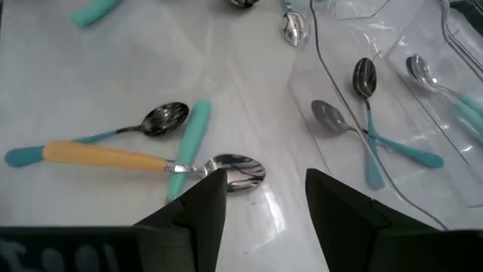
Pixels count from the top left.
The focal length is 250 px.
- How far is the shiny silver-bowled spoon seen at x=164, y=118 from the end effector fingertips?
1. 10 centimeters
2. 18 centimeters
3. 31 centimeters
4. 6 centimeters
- 2. 18 centimeters
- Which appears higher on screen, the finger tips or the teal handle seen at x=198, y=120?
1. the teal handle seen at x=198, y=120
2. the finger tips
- 1. the teal handle seen at x=198, y=120
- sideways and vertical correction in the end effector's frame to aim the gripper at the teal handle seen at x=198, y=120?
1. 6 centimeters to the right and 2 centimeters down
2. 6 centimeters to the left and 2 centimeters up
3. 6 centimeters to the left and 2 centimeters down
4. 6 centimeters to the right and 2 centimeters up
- 3. 6 centimeters to the left and 2 centimeters down
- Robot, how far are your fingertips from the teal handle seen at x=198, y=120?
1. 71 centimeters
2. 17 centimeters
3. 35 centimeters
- 2. 17 centimeters
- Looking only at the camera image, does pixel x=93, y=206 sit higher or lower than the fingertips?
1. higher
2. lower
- 2. lower
